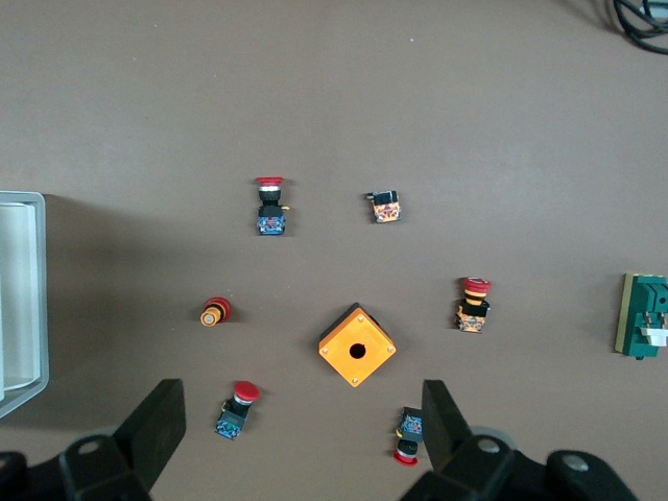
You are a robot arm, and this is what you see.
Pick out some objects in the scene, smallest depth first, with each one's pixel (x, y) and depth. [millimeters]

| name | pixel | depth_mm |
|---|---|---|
| yellow button box | [355, 346] | 548 |
| white plastic tray | [24, 374] | 561 |
| green terminal block | [643, 320] | 572 |

